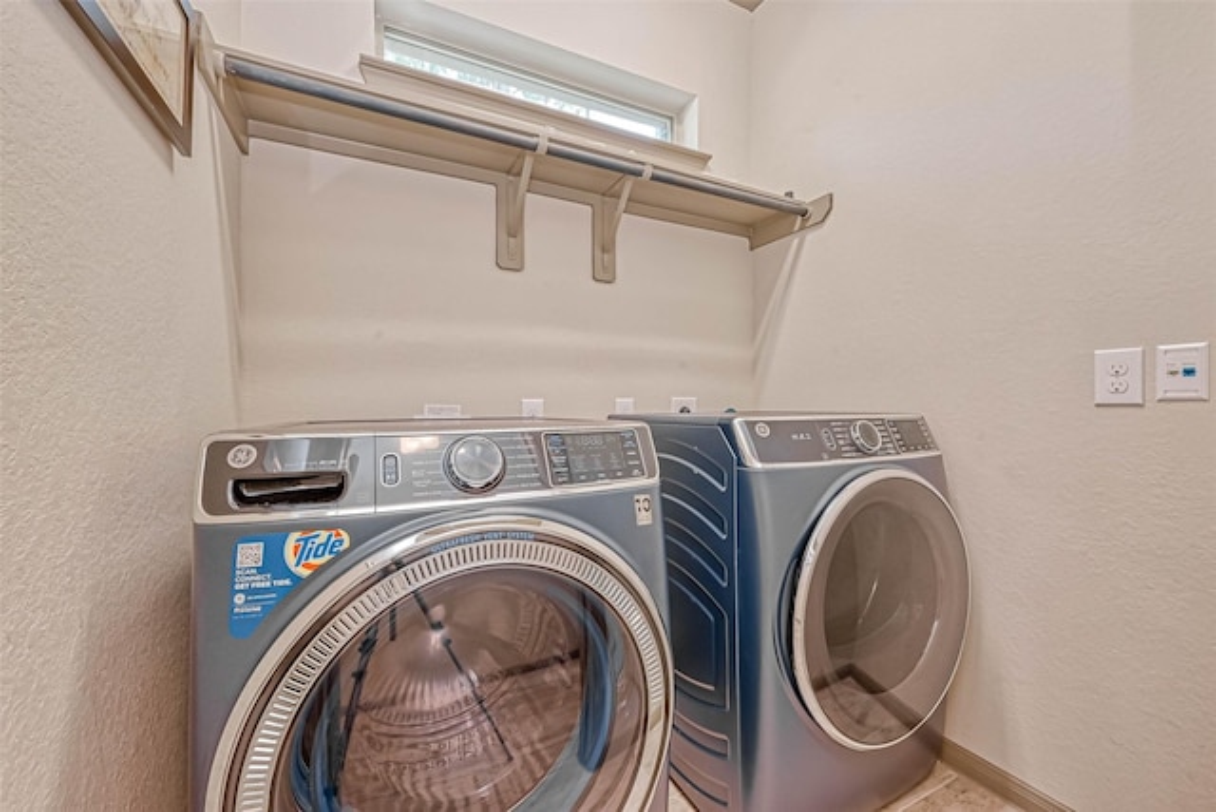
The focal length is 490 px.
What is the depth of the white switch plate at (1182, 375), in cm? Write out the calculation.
Endpoints: (1182, 343), (1182, 401)
Real size: about 10.8 cm
Apparent size = 401 - 343 = 58 px
Depth = focal length * real size / apparent size = 490 * 10.8 / 58 = 91.2 cm
